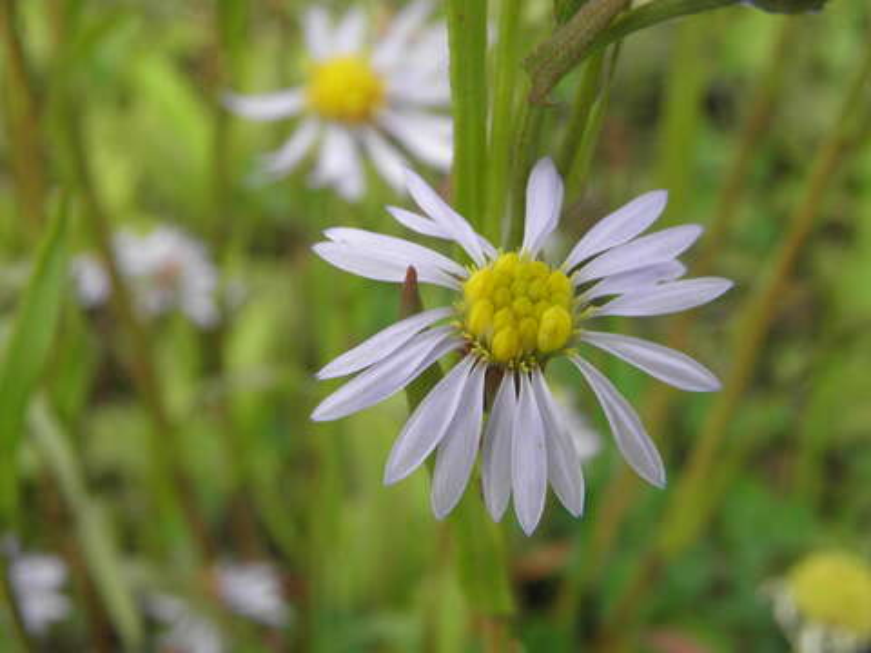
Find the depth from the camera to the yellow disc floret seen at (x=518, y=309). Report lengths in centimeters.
10.5

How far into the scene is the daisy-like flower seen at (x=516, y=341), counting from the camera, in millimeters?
106

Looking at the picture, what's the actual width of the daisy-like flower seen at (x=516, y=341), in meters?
0.028

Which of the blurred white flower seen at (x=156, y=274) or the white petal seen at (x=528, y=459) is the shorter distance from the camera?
white petal

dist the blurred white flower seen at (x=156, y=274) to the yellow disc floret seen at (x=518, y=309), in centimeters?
18.0

